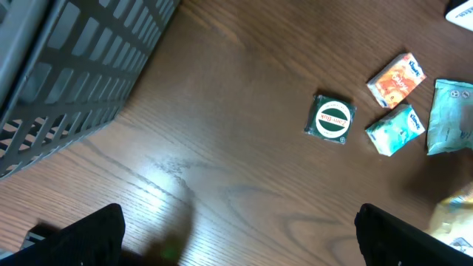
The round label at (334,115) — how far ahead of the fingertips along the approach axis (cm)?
26.8 cm from the fingertips.
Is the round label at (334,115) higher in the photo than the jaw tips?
Yes.
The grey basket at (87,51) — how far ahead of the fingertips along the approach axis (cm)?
10.9 cm from the fingertips.
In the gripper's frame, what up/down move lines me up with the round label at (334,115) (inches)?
It's 2.5 in down.
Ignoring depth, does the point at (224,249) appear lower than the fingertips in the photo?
Yes.
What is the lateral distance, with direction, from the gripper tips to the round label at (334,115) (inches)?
It's 5.7 in right.
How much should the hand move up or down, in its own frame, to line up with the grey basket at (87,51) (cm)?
It's 5.0 cm up in the gripper's frame.
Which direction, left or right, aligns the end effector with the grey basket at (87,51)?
For the grey basket at (87,51), it's left.
